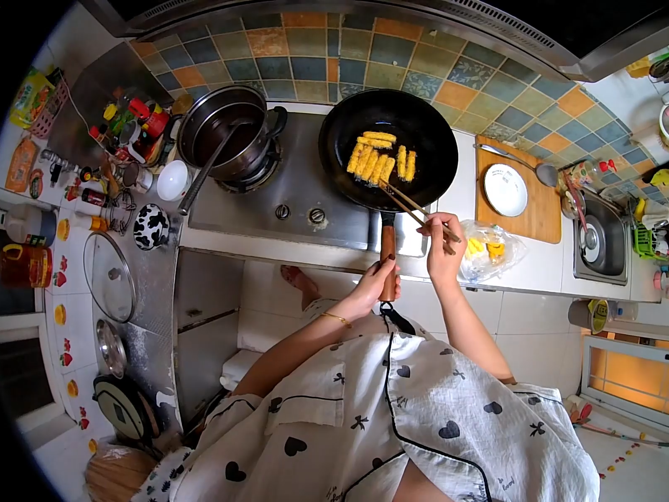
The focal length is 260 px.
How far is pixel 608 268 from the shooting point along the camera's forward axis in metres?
0.739

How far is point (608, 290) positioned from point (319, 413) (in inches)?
52.17

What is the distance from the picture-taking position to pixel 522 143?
2.063 feet

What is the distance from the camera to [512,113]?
1.717 feet

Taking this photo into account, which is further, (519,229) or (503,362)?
(519,229)

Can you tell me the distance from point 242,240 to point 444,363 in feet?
1.894

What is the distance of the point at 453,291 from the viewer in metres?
0.390

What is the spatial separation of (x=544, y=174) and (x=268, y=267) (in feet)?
5.377

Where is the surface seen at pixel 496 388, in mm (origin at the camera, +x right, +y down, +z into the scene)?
(191, 169, 234)

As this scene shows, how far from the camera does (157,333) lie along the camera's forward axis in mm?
618

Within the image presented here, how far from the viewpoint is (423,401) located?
8.87 inches

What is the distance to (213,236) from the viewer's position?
670 mm

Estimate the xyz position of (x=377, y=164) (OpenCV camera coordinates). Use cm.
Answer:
(10.3, -21.5, 61.0)

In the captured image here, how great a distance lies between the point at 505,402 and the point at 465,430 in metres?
0.072

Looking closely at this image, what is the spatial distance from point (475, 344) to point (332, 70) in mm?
692

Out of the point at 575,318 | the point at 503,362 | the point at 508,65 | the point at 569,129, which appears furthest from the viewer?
the point at 575,318

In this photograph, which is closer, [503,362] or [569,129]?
[503,362]

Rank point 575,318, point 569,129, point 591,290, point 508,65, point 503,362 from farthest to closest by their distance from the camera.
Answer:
point 575,318
point 591,290
point 569,129
point 508,65
point 503,362

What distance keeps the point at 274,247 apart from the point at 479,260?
0.571 meters

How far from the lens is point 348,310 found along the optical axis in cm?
43.5

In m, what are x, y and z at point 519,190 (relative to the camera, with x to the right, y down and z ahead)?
(0.576, -0.199, 0.645)

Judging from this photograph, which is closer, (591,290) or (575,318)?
(591,290)

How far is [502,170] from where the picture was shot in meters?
0.649
